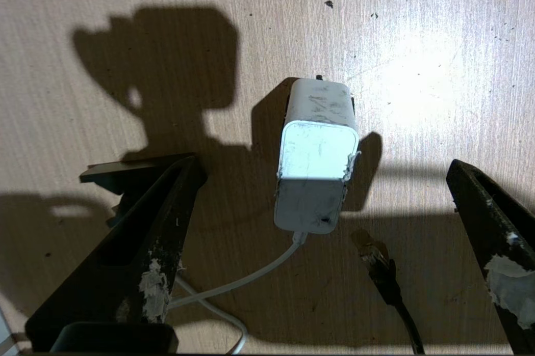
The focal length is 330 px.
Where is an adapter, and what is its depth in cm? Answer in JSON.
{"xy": [316, 158], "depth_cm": 13.3}
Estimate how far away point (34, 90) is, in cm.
18.4
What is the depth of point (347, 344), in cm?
23.3
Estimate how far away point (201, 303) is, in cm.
22.8
